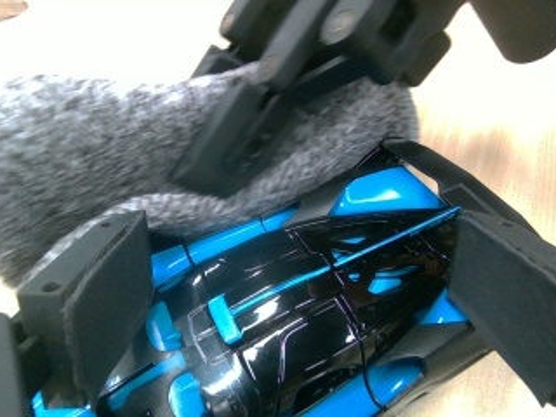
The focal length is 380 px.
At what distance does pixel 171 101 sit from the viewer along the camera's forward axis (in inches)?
4.05

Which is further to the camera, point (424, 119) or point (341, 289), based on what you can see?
point (424, 119)

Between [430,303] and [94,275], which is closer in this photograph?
[94,275]

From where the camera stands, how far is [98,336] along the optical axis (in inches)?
2.45

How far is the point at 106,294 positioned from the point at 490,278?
7.2cm

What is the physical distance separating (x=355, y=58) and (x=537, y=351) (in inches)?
2.57

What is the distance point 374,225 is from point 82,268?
77 mm

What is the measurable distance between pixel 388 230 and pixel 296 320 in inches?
1.56

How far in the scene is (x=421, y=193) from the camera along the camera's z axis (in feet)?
0.39

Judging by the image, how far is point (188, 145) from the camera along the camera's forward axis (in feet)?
0.35

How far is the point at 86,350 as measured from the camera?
0.192 ft

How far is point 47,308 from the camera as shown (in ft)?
0.18

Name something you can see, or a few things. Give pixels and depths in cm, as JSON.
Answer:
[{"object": "cloth", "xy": [52, 174], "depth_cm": 9.5}]

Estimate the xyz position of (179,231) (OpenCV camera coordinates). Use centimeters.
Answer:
(-2.9, 0.7, 11.0)

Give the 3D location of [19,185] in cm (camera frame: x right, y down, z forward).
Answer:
(-6.5, -0.6, 9.2)

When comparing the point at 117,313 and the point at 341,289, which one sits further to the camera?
the point at 341,289

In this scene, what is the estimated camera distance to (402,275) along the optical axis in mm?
100

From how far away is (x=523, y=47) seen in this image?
0.472 feet
